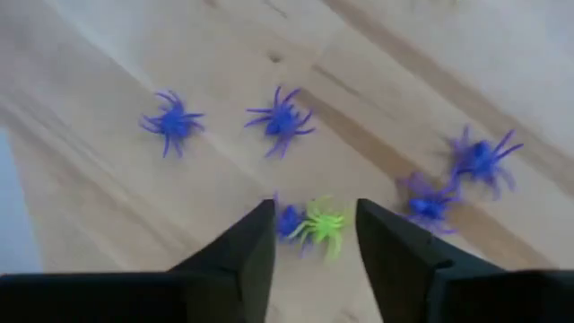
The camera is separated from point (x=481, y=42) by 5 inches.
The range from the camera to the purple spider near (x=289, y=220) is 6 inches.
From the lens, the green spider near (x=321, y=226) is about 6 inches away.
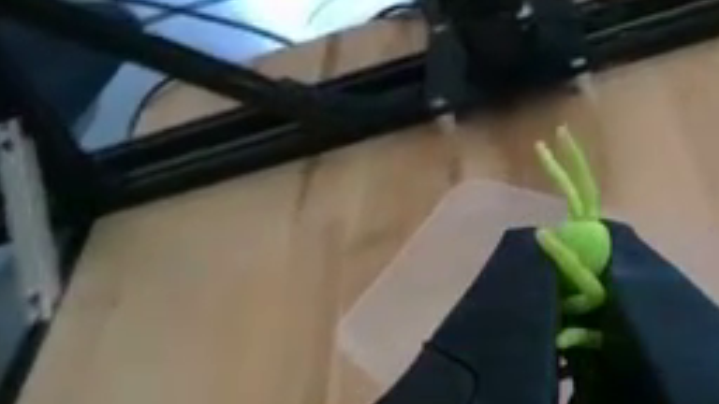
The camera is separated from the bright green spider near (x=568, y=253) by 4 inches.
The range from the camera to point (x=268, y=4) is 117 inches.
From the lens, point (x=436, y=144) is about 27 inches away.
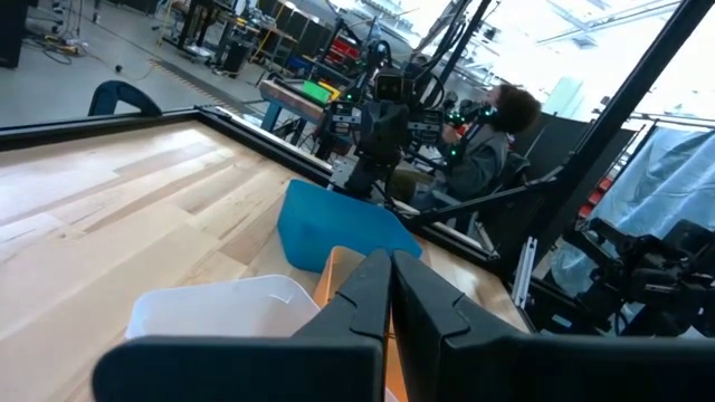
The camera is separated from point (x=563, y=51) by 171 inches.
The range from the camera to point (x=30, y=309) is 10 inches.
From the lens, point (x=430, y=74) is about 26 inches away.
